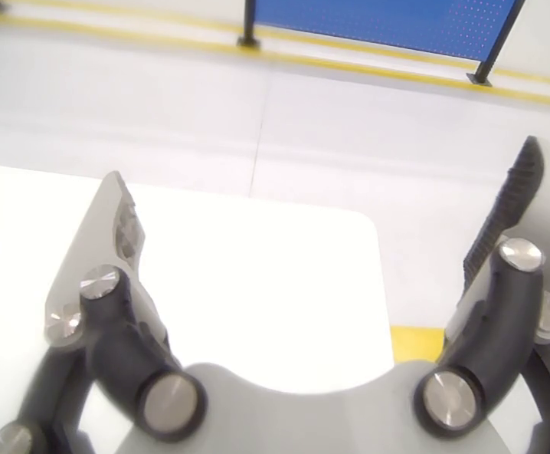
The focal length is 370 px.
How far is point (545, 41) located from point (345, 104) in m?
1.367

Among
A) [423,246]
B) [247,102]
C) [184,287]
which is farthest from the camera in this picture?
[247,102]

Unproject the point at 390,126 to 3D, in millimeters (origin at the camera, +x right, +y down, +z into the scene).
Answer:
(534, -464, 1642)

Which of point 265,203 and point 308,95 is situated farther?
point 308,95

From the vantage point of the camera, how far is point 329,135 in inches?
61.82

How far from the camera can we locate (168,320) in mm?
396

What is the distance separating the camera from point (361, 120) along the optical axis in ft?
5.419

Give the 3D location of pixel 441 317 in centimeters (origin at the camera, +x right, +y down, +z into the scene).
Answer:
(49.6, 27.4, 111.7)

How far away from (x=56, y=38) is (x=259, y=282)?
6.751 feet

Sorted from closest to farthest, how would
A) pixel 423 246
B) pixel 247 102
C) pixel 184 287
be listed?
pixel 184 287
pixel 423 246
pixel 247 102

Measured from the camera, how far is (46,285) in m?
0.410

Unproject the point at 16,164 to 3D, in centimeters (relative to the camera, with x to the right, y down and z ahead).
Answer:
(-90.6, -21.9, 136.3)

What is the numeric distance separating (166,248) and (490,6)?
219.5cm

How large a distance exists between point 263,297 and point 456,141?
5.084ft

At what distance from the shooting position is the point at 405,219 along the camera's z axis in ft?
4.345

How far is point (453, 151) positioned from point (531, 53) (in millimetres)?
1069

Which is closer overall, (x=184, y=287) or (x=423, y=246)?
(x=184, y=287)

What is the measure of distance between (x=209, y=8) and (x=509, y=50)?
1798 mm

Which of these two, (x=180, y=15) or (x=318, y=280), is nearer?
(x=318, y=280)

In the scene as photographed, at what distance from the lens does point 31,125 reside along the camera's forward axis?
148.7cm

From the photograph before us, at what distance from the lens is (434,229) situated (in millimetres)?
1308

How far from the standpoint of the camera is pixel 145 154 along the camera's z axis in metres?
1.434

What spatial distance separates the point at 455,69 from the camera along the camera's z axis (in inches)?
79.34
